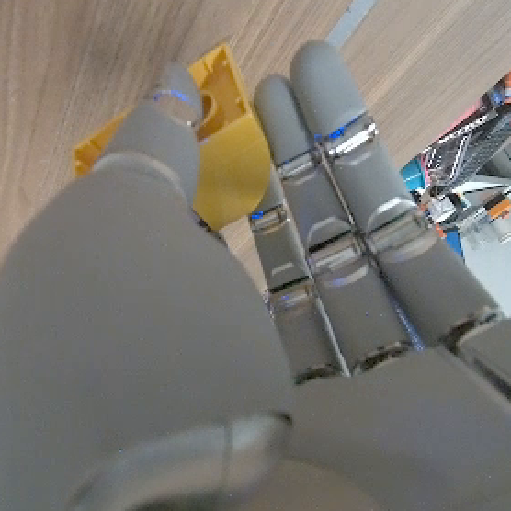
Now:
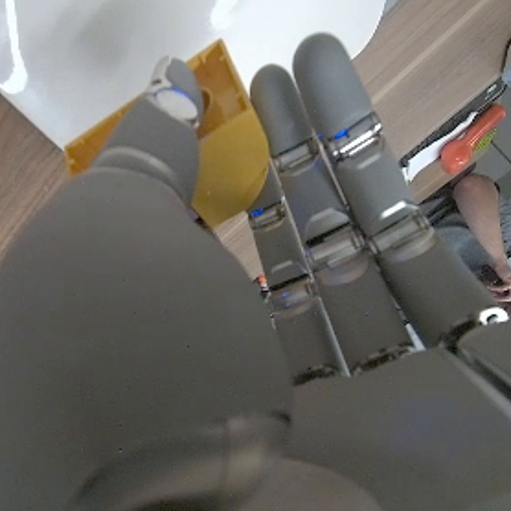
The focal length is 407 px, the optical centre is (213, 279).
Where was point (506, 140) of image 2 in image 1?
out of view
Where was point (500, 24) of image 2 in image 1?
out of view
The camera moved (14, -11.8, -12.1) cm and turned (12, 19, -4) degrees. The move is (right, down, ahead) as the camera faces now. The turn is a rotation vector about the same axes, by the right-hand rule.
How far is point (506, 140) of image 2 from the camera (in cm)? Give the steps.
Match in image 1: out of view, so can't triangulate
Depth by eye ≈ 194.1 cm
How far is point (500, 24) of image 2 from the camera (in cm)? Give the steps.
Match in image 1: out of view, so can't triangulate
Depth by eye ≈ 38.7 cm
